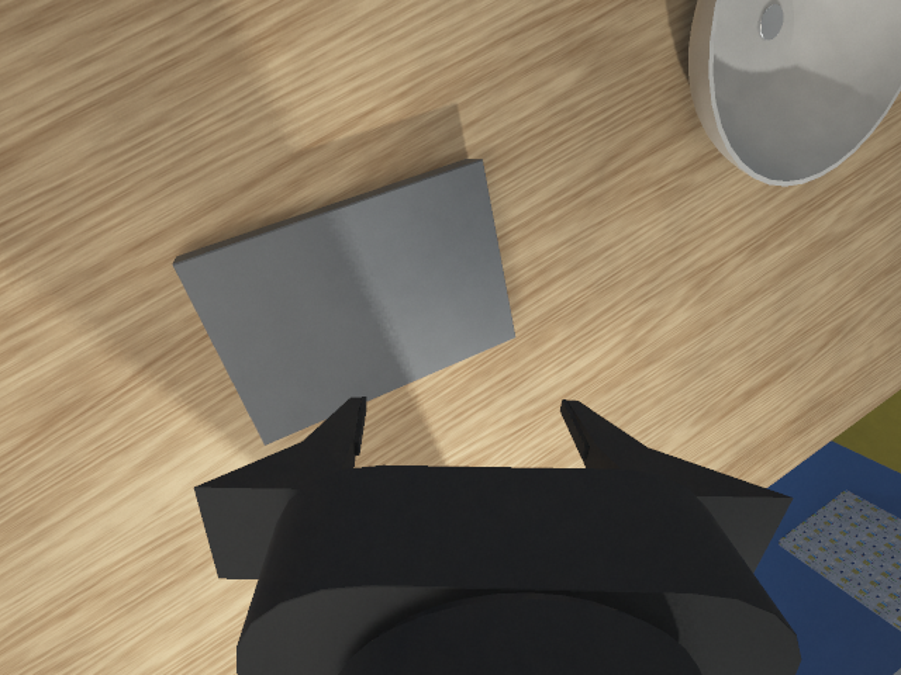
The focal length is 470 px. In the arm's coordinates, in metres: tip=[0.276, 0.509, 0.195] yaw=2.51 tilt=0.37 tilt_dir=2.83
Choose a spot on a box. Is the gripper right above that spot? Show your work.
Box: pixel (354, 297)
Spot straight below the gripper: (370, 305)
Error right in the image ~ -0.010 m
Error up in the image ~ 0.007 m
Image right, in the arm's axes = (cos(yaw), sin(yaw)) = (cos(2.51), sin(2.51)) = (-0.807, 0.590)
Image up, in the arm's axes = (-sin(yaw), cos(yaw)) = (-0.590, -0.807)
Move = error right * image right + error up * image up = -0.010 * (-0.807, 0.590) + 0.007 * (-0.590, -0.807) = (0.004, -0.012) m
Goal = tip + move = (0.276, 0.509) + (0.004, -0.012) = (0.280, 0.497) m
Distance to move = sqrt(0.004**2 + (-0.012)**2) = 0.013 m
Lined up (within 0.02 m)? 0.013 < 0.02, so yes
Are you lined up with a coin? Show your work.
Coin: pixel (770, 21)
Spot straight below the gripper: (370, 305)
Error right in the image ~ 0.279 m
Error up in the image ~ 0.164 m
Image right, in the arm's axes = (cos(yaw), sin(yaw)) = (cos(2.51), sin(2.51)) = (-0.807, 0.590)
Image up, in the arm's axes = (-sin(yaw), cos(yaw)) = (-0.590, -0.807)
Move = error right * image right + error up * image up = 0.279 * (-0.807, 0.590) + 0.164 * (-0.590, -0.807) = (-0.322, 0.032) m
Goal = tip + move = (0.276, 0.509) + (-0.322, 0.032) = (-0.046, 0.541) m
Distance to move = sqrt((-0.322)**2 + 0.032**2) = 0.324 m
Lined up (within 0.02 m)? 0.324 >= 0.02, so no
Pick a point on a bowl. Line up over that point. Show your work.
Bowl: pixel (800, 79)
Spot straight below the gripper: (370, 305)
Error right in the image ~ 0.317 m
Error up in the image ~ 0.133 m
Image right, in the arm's axes = (cos(yaw), sin(yaw)) = (cos(2.51), sin(2.51)) = (-0.807, 0.590)
Image up, in the arm's axes = (-sin(yaw), cos(yaw)) = (-0.590, -0.807)
Move = error right * image right + error up * image up = 0.317 * (-0.807, 0.590) + 0.133 * (-0.590, -0.807) = (-0.334, 0.080) m
Goal = tip + move = (0.276, 0.509) + (-0.334, 0.080) = (-0.058, 0.589) m
Distance to move = sqrt((-0.334)**2 + 0.080**2) = 0.343 m
Lined up already (within 0.02 m)? 0.343 >= 0.02, so no
